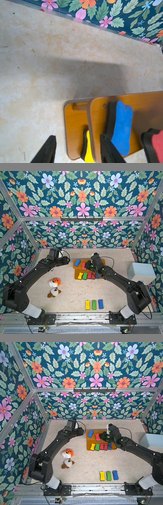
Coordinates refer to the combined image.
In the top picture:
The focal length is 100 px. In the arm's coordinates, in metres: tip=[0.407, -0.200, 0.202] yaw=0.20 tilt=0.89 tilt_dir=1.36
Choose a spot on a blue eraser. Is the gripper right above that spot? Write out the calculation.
Blue eraser: pixel (121, 124)
Where the gripper would land: (47, 126)
Error right in the image ~ 0.081 m
Error up in the image ~ 0.010 m
Image right, in the arm's axes = (cos(yaw), sin(yaw)) = (cos(0.20), sin(0.20)) = (0.980, 0.199)
Image up, in the arm's axes = (-sin(yaw), cos(yaw)) = (-0.199, 0.980)
Move = error right * image right + error up * image up = 0.081 * (0.980, 0.199) + 0.010 * (-0.199, 0.980) = (0.077, 0.026) m
Goal = tip + move = (0.407, -0.200) + (0.077, 0.026) = (0.484, -0.174) m
Distance to move = sqrt(0.077**2 + 0.026**2) = 0.081 m
Lined up (within 0.02 m)? 0.081 >= 0.02, so no
